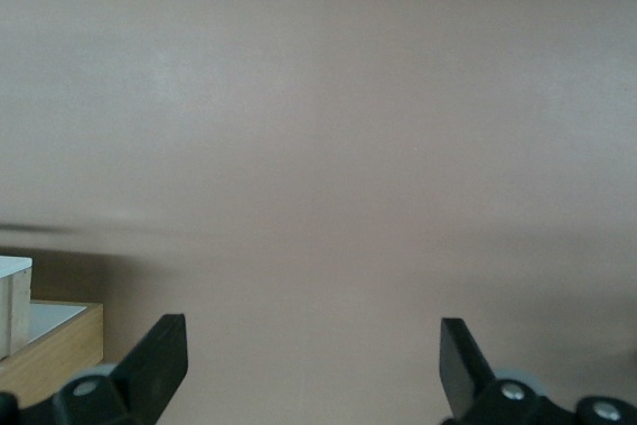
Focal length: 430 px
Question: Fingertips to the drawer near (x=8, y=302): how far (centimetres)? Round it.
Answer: 41 centimeters

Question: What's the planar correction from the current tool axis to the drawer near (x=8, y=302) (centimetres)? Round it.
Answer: 32 centimeters left; 10 centimeters down

